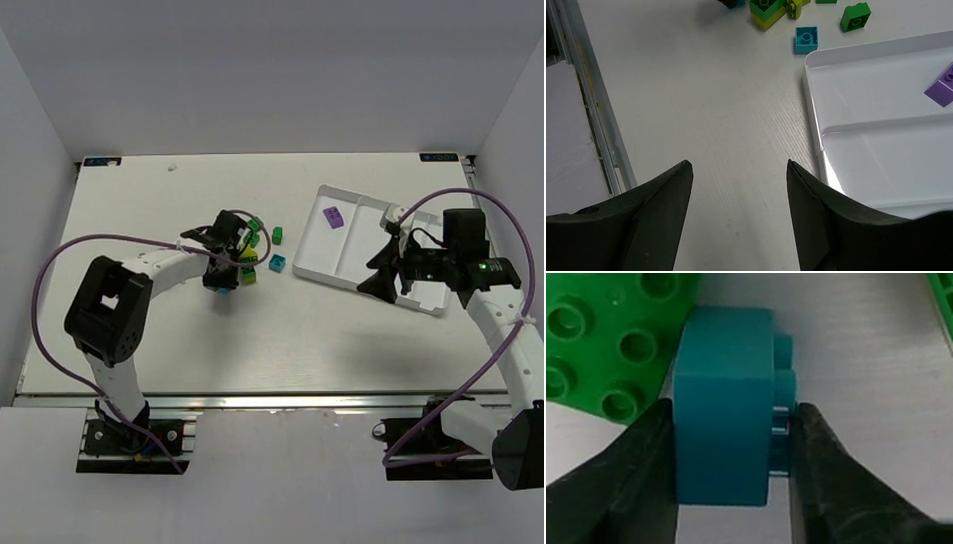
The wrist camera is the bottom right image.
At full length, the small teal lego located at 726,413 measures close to 43 millimetres.
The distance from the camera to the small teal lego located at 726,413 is 127 millimetres.
